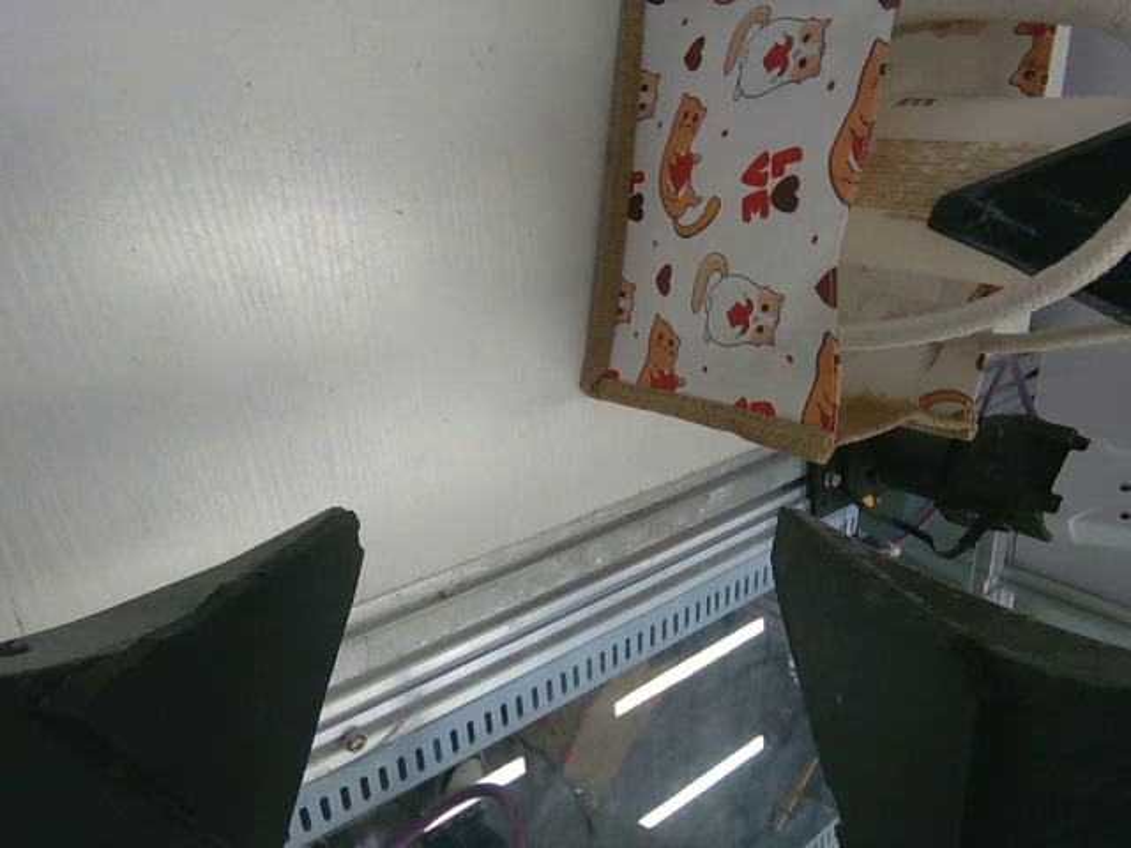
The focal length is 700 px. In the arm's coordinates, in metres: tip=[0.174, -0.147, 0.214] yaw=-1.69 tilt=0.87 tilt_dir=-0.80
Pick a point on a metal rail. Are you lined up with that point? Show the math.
Metal rail: at (529, 619)
Where the gripper would land if lowered vertically: (305, 384)
Gap right in the image ≈ 0.118 m
Gap up in the image ≈ -0.156 m
Image right, in the arm's axes = (cos(yaw), sin(yaw)) = (cos(-1.69), sin(-1.69)) = (-0.119, -0.993)
Image up, in the arm's axes = (-sin(yaw), cos(yaw)) = (0.993, -0.119)
Move = gap right * image right + gap up * image up = 0.118 * (-0.119, -0.993) + (-0.156) * (0.993, -0.119) = (-0.169, -0.099) m
Target = tip + move = (0.174, -0.147) + (-0.169, -0.099) = (0.005, -0.246) m
Distance to move = sqrt((-0.169)^2 + (-0.099)^2) = 0.196 m
Lined up (within 0.02 m)? 0.196 >= 0.02, so no
